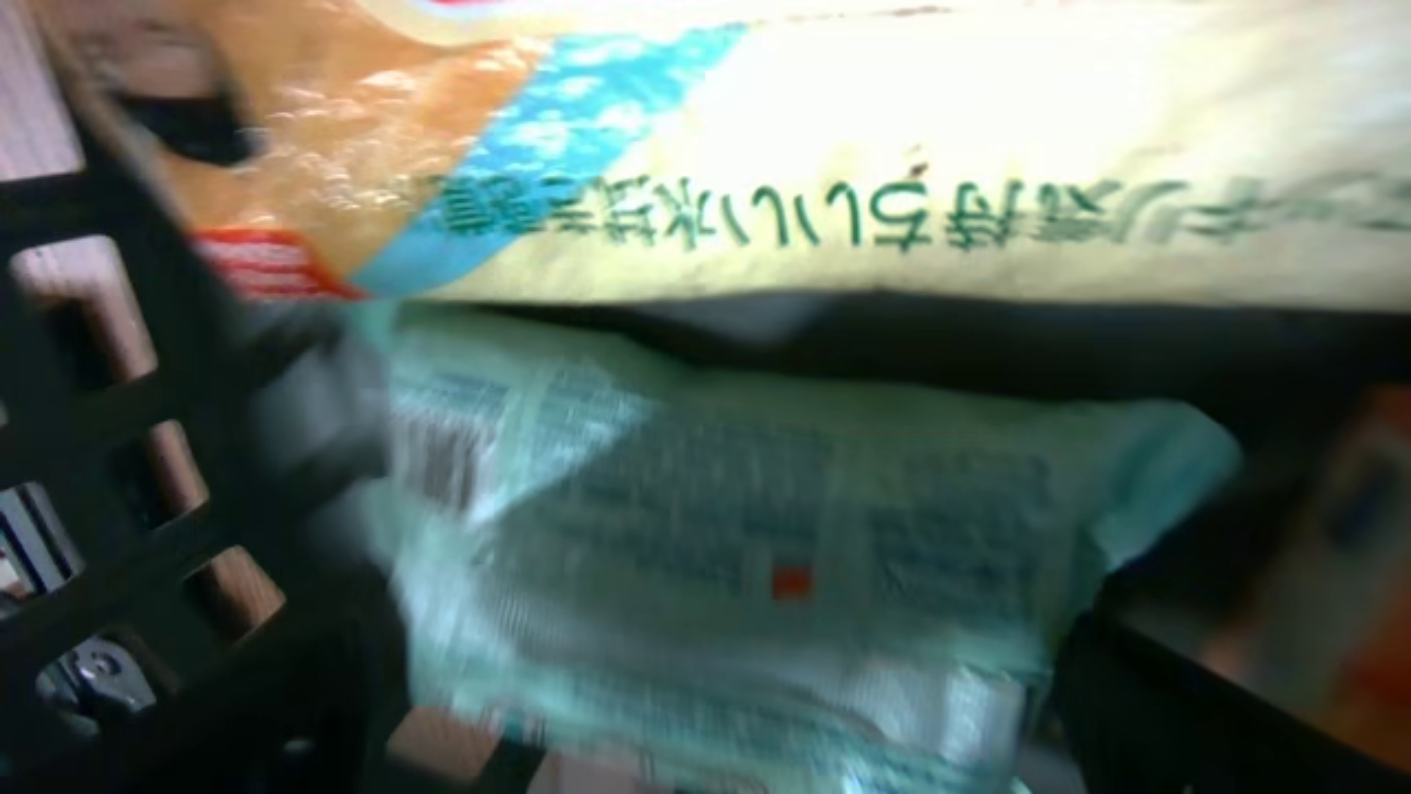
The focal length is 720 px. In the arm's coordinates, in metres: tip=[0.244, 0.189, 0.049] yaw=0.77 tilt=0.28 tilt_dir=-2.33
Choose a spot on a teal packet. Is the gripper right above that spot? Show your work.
Teal packet: at (746, 574)
Going straight down, the gripper lands at: (705, 651)
Gap right in the image ≈ 0.005 m
Gap up in the image ≈ 0.015 m
Image right, in the arm's axes = (cos(yaw), sin(yaw)) = (cos(0.77), sin(0.77)) = (0.718, 0.696)
Image up, in the arm's axes = (-sin(yaw), cos(yaw)) = (-0.696, 0.718)
Move = gap right × image right + gap up × image up = 0.005 × (0.718, 0.696) + 0.015 × (-0.696, 0.718) = (-0.007, 0.014) m
Goal = tip + move = (0.244, 0.189) + (-0.007, 0.014) = (0.237, 0.203) m
Length of the move = √((-0.007)² + 0.014²) = 0.016 m
Lined up (within 0.02 m)? 0.016 < 0.02, so yes
